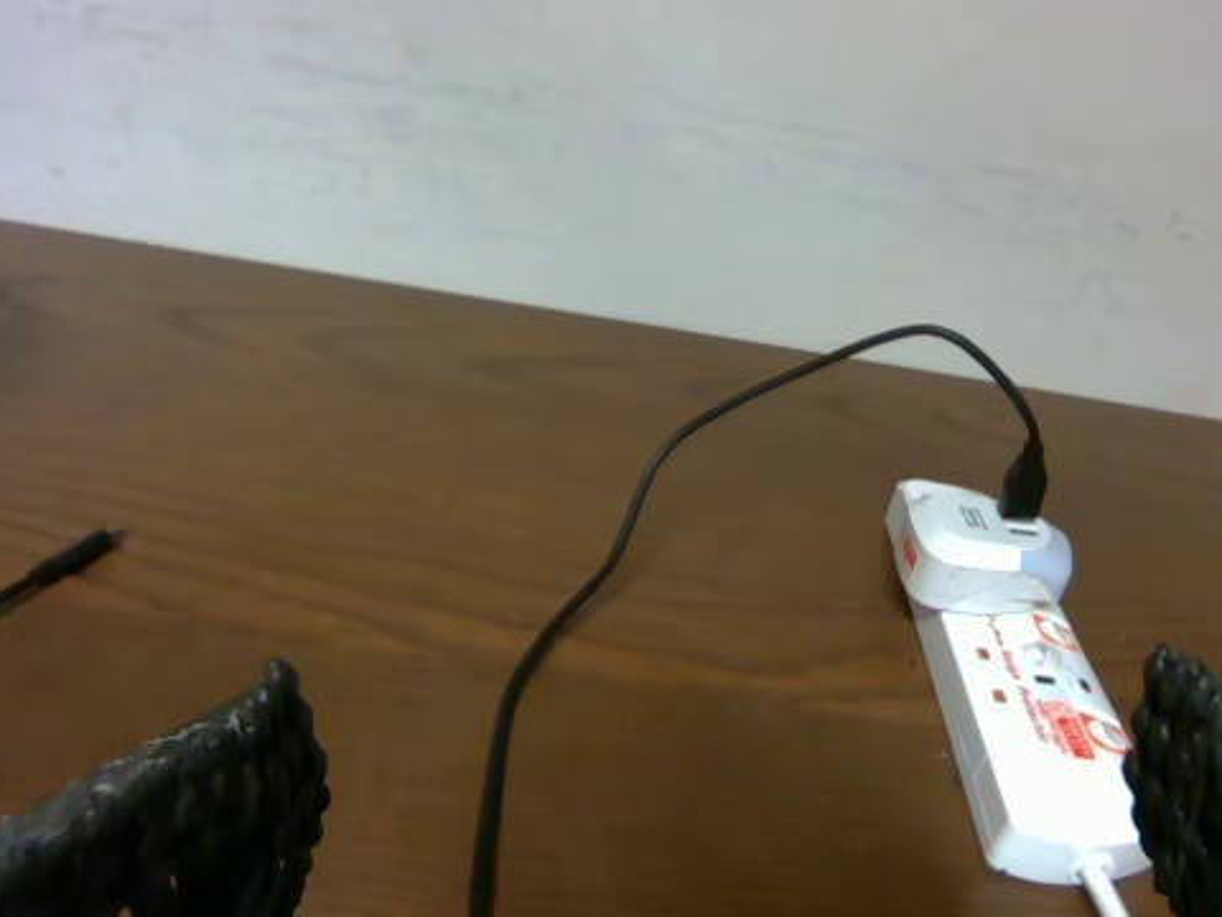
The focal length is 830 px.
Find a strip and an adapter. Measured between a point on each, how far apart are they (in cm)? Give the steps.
Strip: pixel (1039, 727), depth ≈ 29.4 cm
Adapter: pixel (973, 541), depth ≈ 34.1 cm
Difference across the image ≈ 6.2 cm
Depth difference = 34.1 - 29.4 = 4.7 cm
Total distance = sqrt(difference across the image^2 + depth difference^2) = sqrt(6.2^2 + 4.7^2) = 7.8 cm
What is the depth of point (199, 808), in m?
0.07
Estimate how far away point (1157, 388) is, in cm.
63.8
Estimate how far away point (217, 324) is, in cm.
51.5
